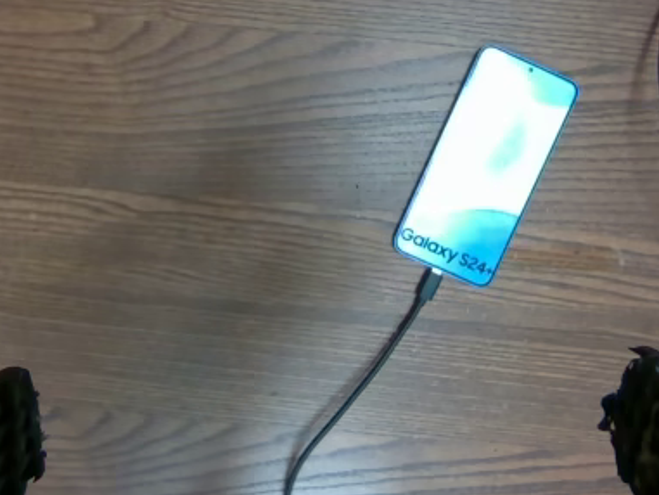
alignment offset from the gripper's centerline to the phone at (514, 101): right 141 millimeters; down 37 millimeters
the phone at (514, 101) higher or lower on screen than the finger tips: higher
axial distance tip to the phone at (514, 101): 309 millimeters
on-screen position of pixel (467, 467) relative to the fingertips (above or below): below
